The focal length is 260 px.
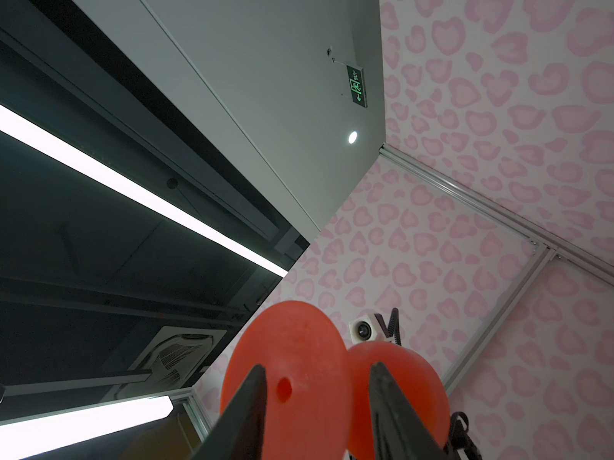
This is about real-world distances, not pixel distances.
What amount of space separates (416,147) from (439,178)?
12.0cm

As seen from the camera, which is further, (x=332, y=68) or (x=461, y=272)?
(x=332, y=68)

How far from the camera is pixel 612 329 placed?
1.895 ft

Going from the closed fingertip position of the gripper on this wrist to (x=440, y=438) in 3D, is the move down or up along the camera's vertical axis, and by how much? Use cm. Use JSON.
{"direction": "down", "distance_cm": 9.0}

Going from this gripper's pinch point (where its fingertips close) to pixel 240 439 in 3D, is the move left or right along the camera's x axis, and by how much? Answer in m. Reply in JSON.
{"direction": "left", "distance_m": 0.019}

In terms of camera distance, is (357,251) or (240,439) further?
(357,251)

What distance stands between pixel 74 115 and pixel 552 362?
2542mm

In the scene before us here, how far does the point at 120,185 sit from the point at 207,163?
3.047 ft

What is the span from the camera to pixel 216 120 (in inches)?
64.57

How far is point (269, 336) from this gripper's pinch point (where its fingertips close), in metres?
0.045

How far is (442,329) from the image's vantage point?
0.699 meters

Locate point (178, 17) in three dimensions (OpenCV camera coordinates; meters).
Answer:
(-0.613, -0.950, 1.256)

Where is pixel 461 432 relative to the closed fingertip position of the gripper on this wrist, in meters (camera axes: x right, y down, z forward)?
(0.180, 0.171, 0.200)

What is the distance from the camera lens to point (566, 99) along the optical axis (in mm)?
425

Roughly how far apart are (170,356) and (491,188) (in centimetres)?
295.5

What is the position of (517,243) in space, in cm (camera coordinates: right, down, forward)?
(58.8, 3.5, 70.1)

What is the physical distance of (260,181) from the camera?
2.167 m

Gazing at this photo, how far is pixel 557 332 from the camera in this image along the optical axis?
0.611m

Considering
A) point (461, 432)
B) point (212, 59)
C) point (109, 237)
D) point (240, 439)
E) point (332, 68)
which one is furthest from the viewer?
point (109, 237)

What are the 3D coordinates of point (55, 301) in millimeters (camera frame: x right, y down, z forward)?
(-1665, 445, 1755)

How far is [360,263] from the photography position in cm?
84.1

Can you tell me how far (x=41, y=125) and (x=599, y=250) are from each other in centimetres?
193.4

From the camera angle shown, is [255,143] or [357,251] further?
[255,143]

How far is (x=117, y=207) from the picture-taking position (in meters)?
2.241

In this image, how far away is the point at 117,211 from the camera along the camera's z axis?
7.385 ft

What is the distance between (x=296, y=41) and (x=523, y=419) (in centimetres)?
203.6

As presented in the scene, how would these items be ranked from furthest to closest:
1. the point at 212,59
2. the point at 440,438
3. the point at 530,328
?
the point at 212,59 → the point at 530,328 → the point at 440,438
